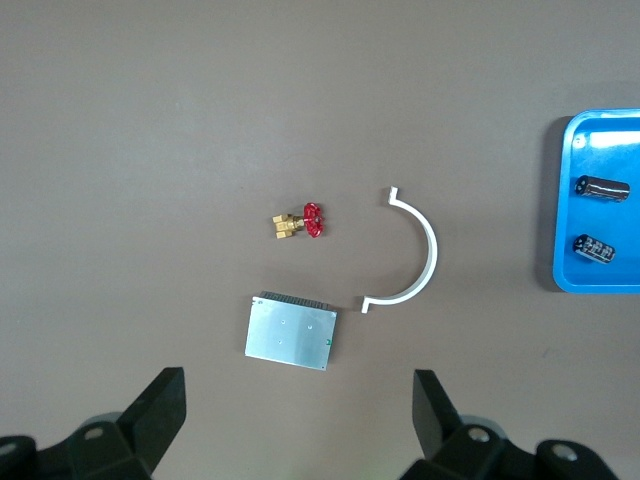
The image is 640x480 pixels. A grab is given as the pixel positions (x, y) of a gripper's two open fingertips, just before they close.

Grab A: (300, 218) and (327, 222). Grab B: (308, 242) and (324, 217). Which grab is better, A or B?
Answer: A

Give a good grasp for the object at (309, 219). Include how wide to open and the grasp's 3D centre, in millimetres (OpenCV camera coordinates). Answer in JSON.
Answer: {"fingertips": [[310, 195], [315, 241]], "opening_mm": 71, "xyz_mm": [-15, -39, 591]}

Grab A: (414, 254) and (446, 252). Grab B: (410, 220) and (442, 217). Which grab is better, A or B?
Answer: A

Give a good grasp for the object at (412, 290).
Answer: [[418, 259], [438, 263]]

